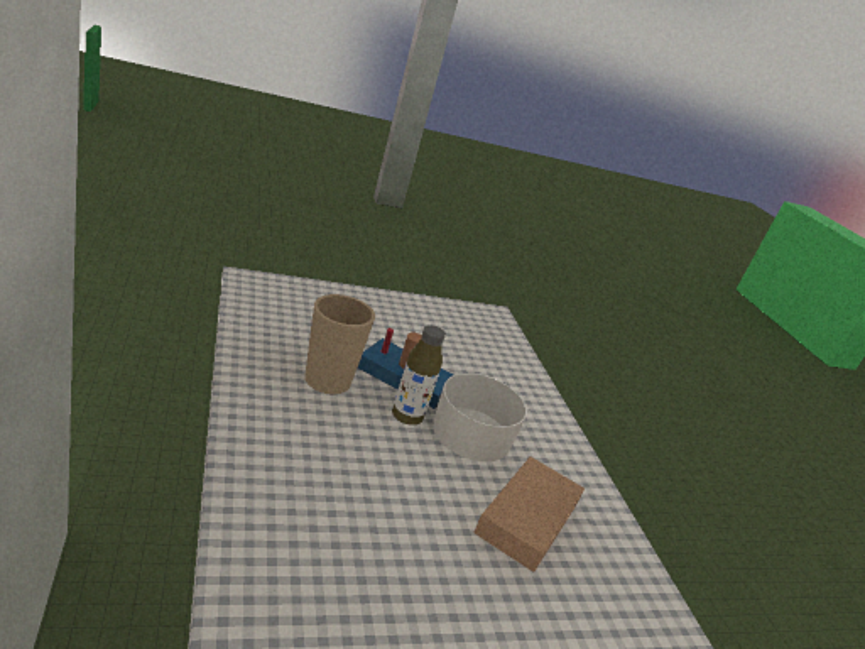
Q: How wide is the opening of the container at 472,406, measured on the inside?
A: 0.115 m
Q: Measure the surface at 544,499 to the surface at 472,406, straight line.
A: 0.211 m
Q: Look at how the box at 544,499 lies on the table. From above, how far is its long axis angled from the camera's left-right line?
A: 59 deg
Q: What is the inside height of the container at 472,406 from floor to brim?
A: 0.059 m
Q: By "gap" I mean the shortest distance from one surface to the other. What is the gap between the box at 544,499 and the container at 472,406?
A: 0.033 m
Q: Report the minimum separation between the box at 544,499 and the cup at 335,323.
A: 0.261 m
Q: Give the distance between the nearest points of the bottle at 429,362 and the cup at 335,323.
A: 0.062 m
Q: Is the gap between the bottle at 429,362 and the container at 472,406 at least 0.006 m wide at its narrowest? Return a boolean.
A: true
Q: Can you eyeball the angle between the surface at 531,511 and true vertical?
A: 90 deg
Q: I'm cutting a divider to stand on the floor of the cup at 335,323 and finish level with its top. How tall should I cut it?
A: 0.112 m
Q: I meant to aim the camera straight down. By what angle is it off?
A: 62 deg
